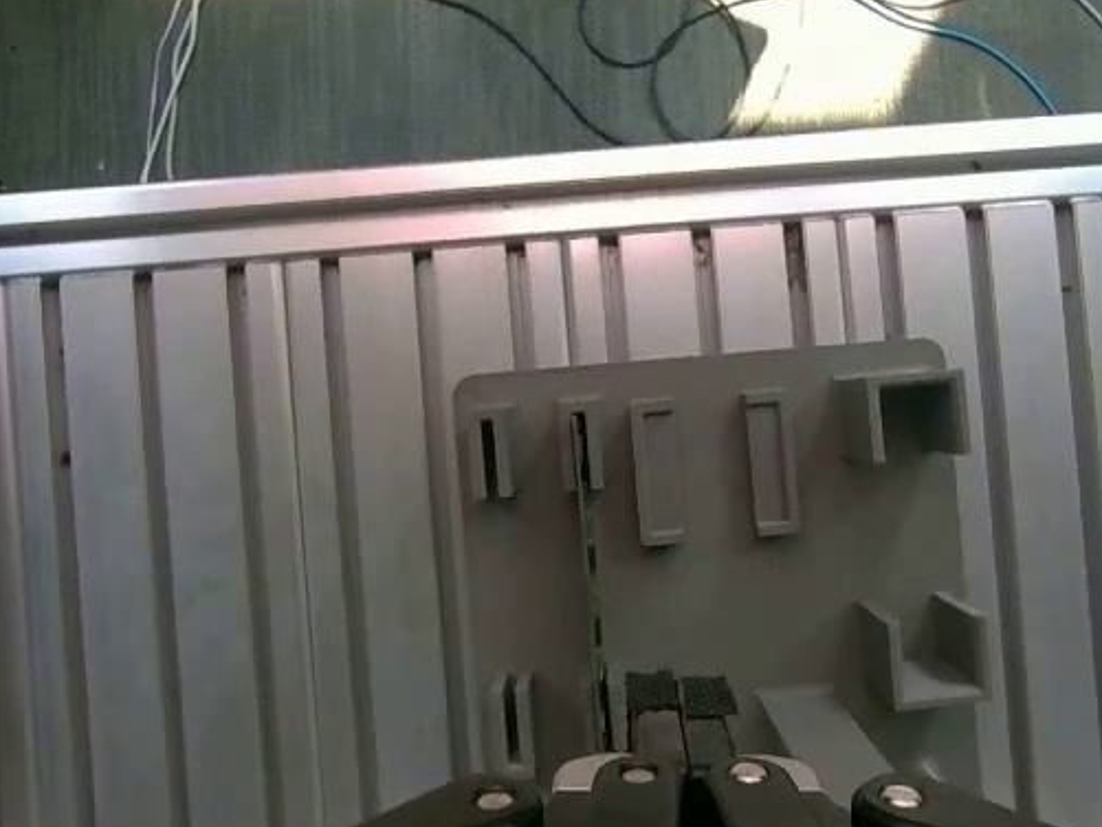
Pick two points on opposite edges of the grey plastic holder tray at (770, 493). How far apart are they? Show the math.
Actual size ≈ 20.5 cm
Edges: (469, 599), (960, 558)
Apparent size = √((960 − 469)² + (599 − 558)²) = 493 px
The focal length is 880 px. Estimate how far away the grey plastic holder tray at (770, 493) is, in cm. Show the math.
Depth = focal length × actual size / apparent size = 880 × 20.5 / 493 = 36.6 cm
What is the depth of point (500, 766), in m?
0.34
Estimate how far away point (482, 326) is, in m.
0.37
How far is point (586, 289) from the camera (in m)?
0.37
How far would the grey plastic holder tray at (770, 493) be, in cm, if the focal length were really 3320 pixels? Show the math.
Depth = focal length × actual size / apparent size = 3320 × 20.5 / 493 = 138.1 cm
